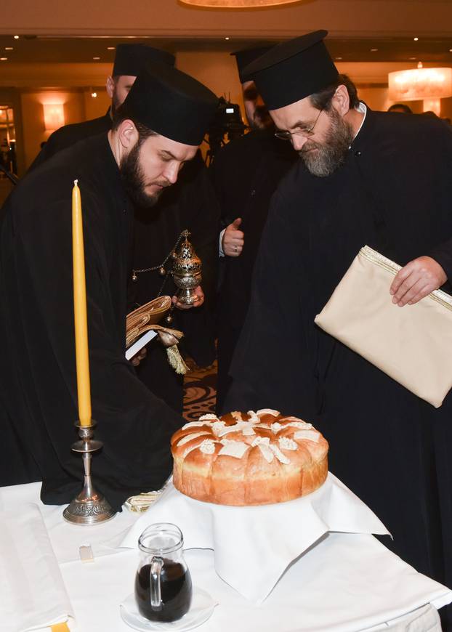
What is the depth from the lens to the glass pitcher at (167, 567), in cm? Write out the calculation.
Edge pixels: (163, 523), (163, 623)
True size parallel to the image plane ~ 13.3 cm
Apparent size = 623 - 523 = 100 px
Focal length ~ 800 px
Depth = focal length * true size / apparent size = 800 * 13.3 / 100 = 106.4 cm
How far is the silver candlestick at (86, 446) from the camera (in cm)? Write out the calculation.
Edge pixels: (92, 426), (79, 524)
True size parallel to the image plane ~ 18.1 cm
Apparent size = sqrt((92 - 79)**2 + (524 - 426)**2) = 99 px
Depth = focal length * true size / apparent size = 800 * 18.1 / 99 = 146.3 cm
